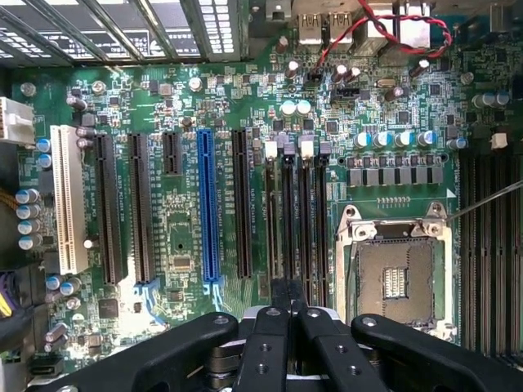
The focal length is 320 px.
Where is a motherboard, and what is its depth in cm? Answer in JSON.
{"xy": [189, 184], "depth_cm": 20.2}
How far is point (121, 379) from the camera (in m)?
0.073
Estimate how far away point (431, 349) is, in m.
0.087
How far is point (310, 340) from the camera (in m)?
0.096
